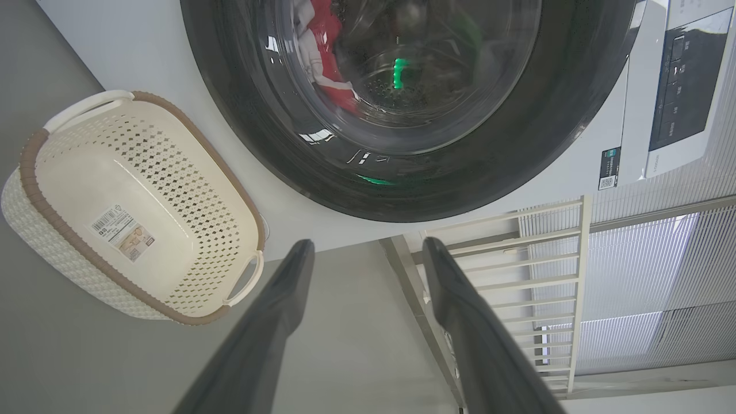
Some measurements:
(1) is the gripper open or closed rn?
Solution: open
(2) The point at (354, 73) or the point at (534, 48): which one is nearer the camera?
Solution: The point at (534, 48)
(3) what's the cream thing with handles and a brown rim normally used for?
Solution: holding or carrying laundry
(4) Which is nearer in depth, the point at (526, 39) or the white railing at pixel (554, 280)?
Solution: The point at (526, 39)
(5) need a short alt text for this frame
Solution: Gripper facing a washing machine and empty basket
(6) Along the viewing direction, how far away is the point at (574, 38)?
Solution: Roughly 11.1 inches
